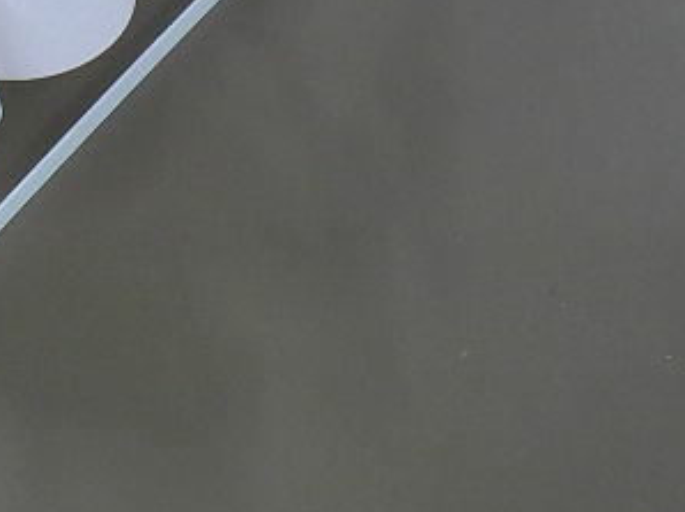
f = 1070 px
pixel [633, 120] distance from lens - 46 centimeters
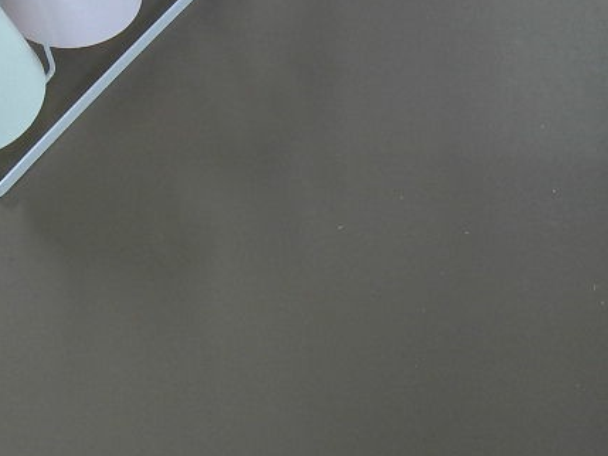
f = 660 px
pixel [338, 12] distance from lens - 46 centimeters
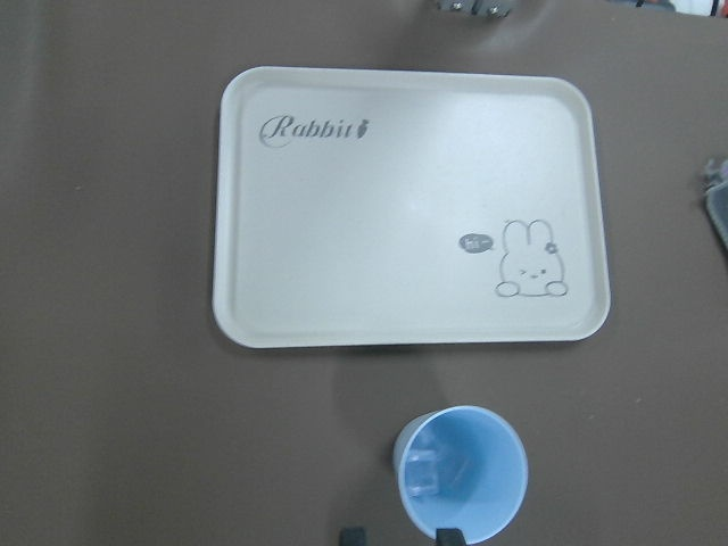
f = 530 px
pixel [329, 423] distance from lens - 38 centimeters
